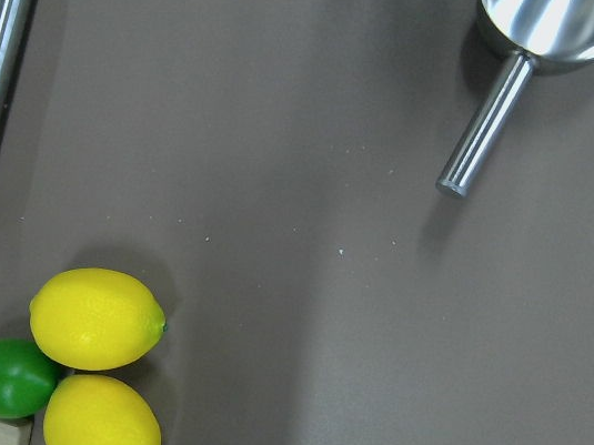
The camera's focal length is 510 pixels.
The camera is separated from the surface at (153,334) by thirty-four centimetres.
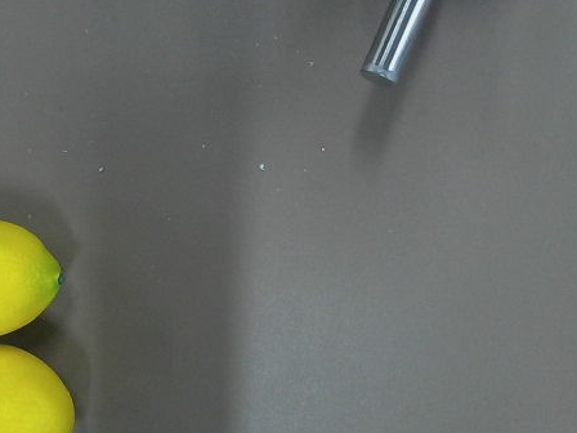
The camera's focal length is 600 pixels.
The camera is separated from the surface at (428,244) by thirty-five centimetres.
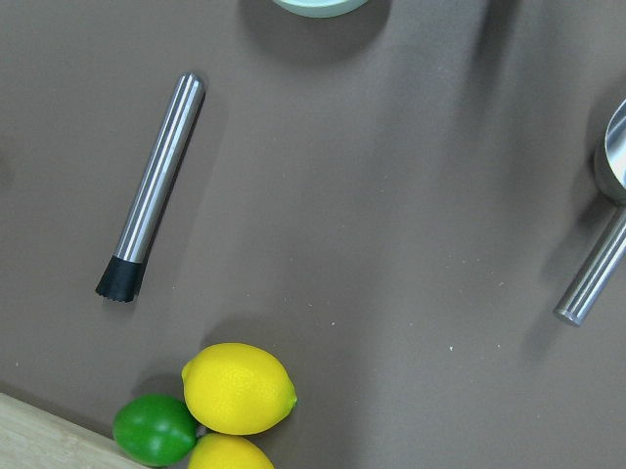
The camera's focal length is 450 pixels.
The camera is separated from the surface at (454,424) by thirty-six centimetres.
